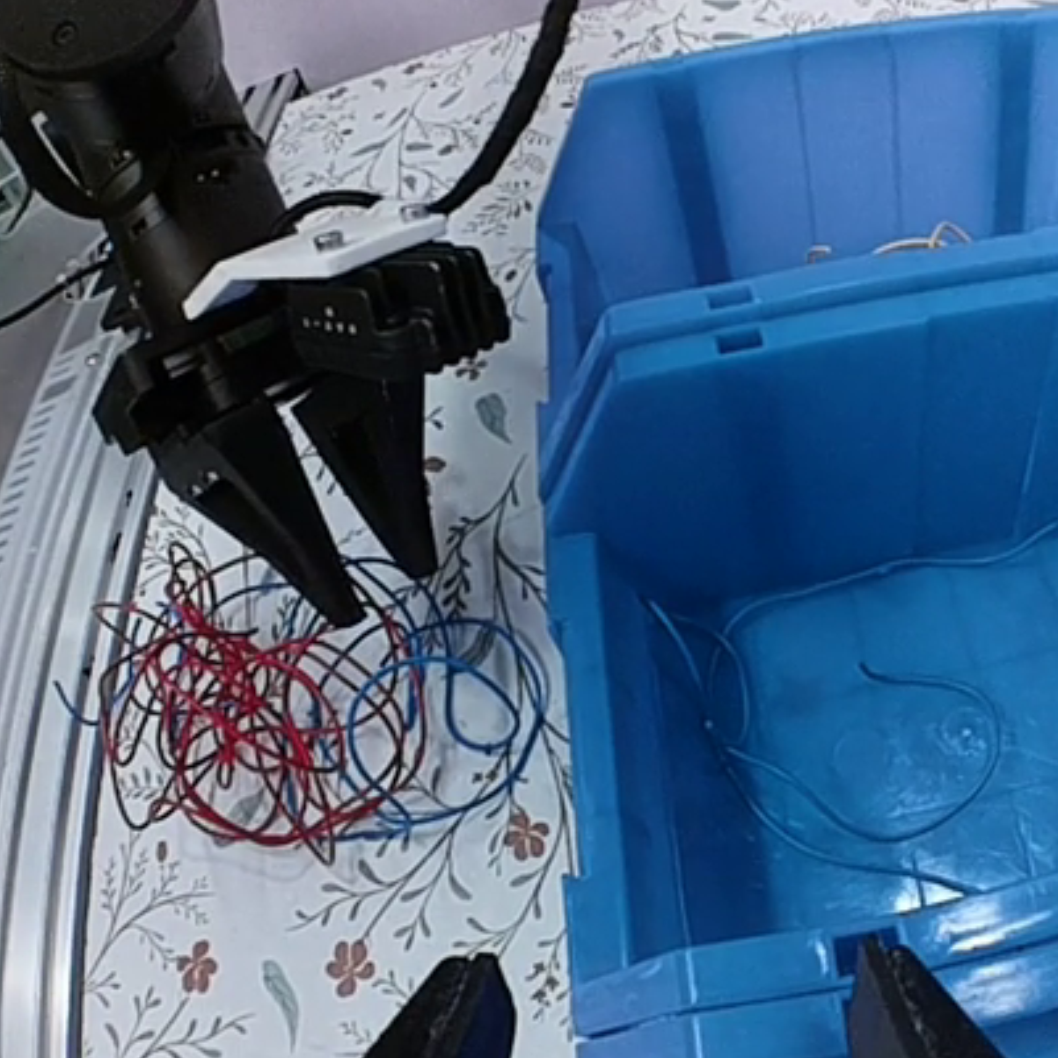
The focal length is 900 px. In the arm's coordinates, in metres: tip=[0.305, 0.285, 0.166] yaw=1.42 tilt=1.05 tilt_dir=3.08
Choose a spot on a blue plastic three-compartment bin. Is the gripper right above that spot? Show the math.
Blue plastic three-compartment bin: at (1030, 584)
Where the gripper would land: (719, 1016)
Gap right in the image ~ 0.098 m
Gap up in the image ~ 0.134 m
Image right, in the arm's axes = (cos(yaw), sin(yaw)) = (cos(1.42), sin(1.42)) = (0.150, 0.989)
Image up, in the arm's axes = (-sin(yaw), cos(yaw)) = (-0.989, 0.150)
Move = gap right * image right + gap up * image up = 0.098 * (0.150, 0.989) + 0.134 * (-0.989, 0.150) = (-0.118, 0.117) m
New position = tip + move = (0.305, 0.285) + (-0.118, 0.117) = (0.187, 0.402) m
Length of the move = sqrt((-0.118)**2 + 0.117**2) = 0.166 m
Lined up (within 0.02 m)? 0.166 >= 0.02, so no
